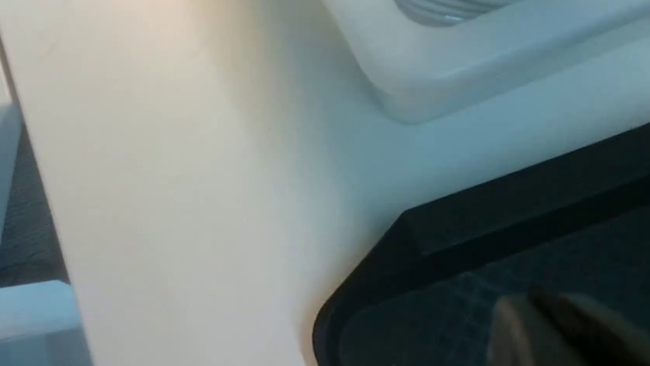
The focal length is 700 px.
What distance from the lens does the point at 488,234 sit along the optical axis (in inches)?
14.11

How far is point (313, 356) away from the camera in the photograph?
368 mm

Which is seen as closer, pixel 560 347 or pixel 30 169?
pixel 560 347

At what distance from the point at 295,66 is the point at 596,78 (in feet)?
0.56

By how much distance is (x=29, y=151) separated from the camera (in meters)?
0.43

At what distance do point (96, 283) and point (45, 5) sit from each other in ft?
0.57

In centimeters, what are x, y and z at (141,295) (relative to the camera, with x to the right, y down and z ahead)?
(-9.8, 6.1, 37.3)

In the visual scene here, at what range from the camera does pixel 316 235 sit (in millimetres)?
384

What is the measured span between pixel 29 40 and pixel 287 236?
0.642 feet

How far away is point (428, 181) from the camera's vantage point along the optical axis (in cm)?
39.3

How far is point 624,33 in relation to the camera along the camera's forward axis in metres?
0.39

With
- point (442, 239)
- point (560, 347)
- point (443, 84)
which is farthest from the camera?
point (442, 239)

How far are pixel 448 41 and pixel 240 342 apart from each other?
192 millimetres

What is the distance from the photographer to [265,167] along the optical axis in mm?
393

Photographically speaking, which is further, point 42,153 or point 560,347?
point 42,153

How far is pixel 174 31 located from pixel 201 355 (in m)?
0.19

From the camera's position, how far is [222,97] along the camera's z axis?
1.324ft

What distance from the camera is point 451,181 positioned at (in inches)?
15.47

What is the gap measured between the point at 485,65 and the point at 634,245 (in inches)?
6.62

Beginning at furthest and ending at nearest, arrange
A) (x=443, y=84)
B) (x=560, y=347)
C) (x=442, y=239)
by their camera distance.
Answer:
(x=442, y=239) > (x=443, y=84) > (x=560, y=347)

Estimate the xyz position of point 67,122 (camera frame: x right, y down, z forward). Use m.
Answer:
(-0.149, -0.035, 0.397)

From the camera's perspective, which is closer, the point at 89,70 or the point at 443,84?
the point at 443,84

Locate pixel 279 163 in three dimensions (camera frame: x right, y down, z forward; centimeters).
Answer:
(-2.6, -1.1, 39.4)
